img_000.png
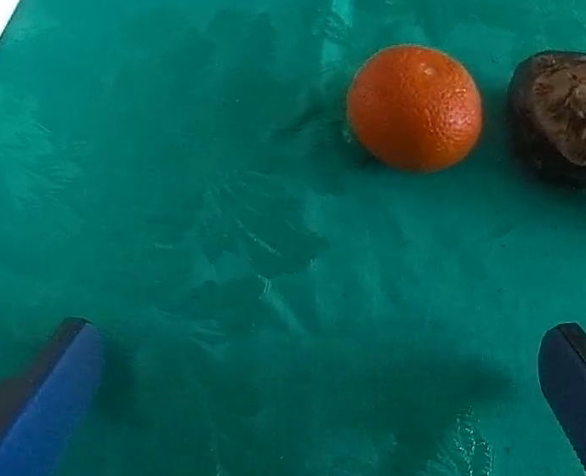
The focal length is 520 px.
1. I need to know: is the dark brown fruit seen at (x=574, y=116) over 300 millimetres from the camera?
no
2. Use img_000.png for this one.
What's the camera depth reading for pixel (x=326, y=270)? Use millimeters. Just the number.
127
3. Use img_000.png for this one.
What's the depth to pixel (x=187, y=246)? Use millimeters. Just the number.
129
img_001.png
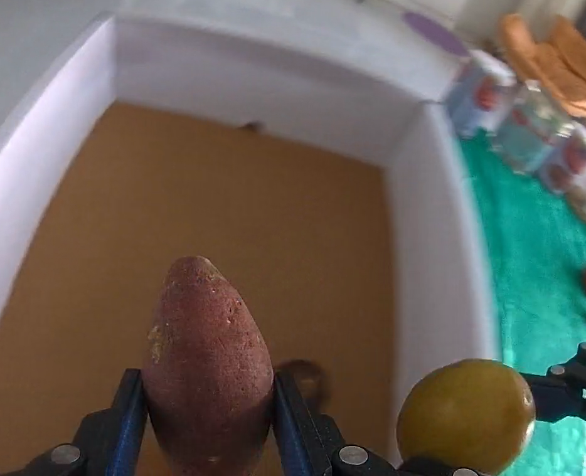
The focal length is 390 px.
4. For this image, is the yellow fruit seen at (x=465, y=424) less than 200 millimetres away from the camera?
yes
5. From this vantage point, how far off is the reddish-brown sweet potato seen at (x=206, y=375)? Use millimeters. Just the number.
94
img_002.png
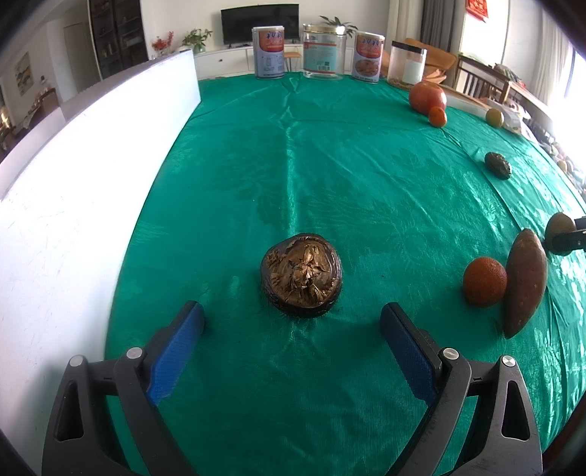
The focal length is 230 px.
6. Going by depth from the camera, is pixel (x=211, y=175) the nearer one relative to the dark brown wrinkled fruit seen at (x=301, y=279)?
no
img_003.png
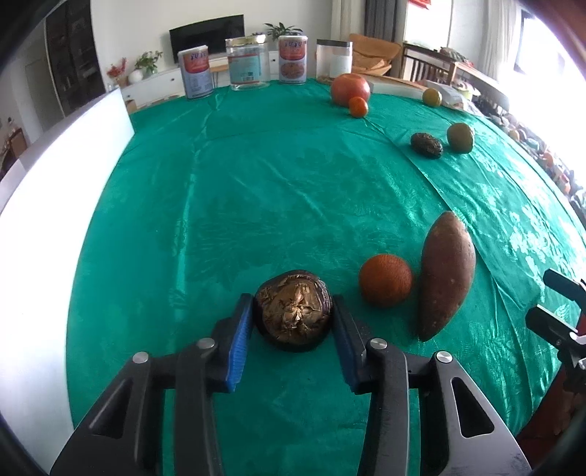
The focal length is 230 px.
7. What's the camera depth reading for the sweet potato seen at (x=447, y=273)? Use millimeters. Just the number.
104
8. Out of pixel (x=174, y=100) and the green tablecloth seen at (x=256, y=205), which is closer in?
green tablecloth seen at (x=256, y=205)
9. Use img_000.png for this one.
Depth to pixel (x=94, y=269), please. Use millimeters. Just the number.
126
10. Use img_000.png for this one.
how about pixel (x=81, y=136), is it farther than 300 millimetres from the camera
no
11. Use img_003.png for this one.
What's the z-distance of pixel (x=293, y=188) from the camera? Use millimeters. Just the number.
190
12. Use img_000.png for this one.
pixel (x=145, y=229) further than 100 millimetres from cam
yes
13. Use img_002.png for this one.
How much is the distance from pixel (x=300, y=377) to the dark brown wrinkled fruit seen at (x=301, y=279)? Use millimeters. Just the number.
47
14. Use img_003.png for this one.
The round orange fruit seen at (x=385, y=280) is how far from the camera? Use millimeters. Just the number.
109
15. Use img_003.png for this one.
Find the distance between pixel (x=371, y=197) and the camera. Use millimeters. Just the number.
184
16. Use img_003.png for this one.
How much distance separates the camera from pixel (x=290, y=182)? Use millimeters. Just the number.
194
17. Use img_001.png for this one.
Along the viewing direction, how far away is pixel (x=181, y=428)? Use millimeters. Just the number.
90
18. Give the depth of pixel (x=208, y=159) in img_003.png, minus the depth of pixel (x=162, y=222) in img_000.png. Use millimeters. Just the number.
93
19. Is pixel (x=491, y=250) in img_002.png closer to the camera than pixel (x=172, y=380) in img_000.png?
no
